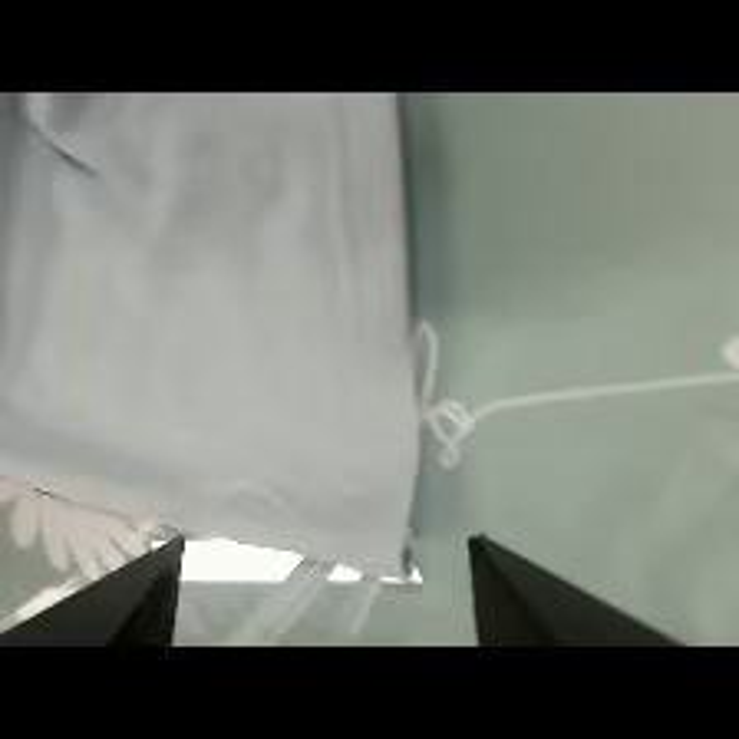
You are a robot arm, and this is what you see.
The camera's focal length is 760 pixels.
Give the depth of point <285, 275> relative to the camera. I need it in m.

About 0.229 metres

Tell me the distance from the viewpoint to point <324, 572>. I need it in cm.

About 28.0 centimetres

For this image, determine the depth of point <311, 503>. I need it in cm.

About 26.7 centimetres

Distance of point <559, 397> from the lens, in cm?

About 20.6 centimetres

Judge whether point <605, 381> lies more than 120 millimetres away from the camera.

Yes

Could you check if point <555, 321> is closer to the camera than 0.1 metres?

No

